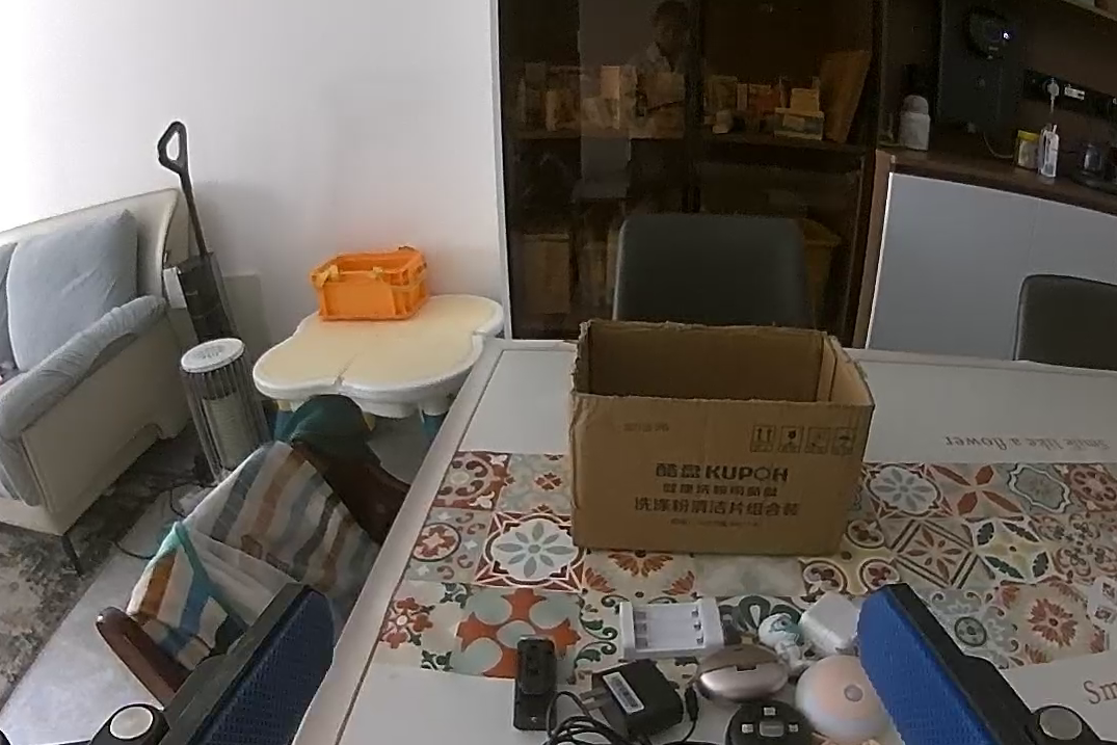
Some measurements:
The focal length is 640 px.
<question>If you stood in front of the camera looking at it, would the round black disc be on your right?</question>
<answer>No</answer>
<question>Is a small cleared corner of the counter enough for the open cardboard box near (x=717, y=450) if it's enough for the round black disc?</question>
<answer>No</answer>
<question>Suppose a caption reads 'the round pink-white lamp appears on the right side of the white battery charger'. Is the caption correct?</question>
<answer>Yes</answer>
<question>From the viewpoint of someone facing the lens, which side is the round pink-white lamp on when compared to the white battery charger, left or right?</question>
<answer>Left</answer>
